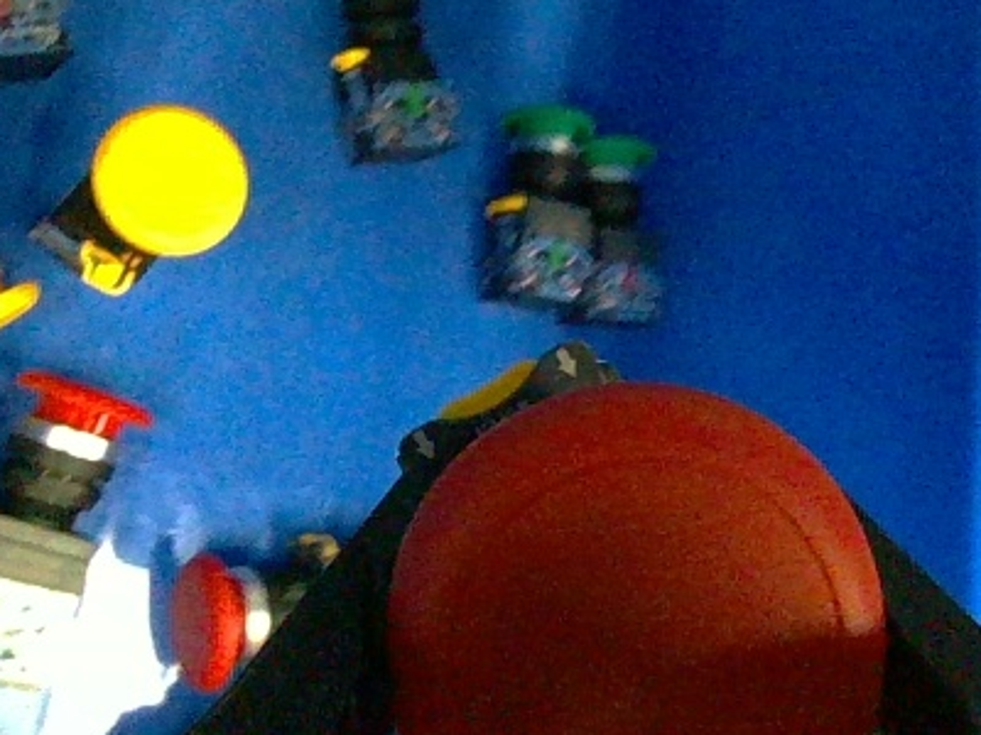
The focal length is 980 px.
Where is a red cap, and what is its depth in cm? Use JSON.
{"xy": [207, 599], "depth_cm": 26.5}
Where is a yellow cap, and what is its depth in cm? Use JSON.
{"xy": [167, 177], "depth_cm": 22.8}
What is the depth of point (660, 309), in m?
0.387
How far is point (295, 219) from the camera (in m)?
0.327
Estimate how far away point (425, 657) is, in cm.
7.2
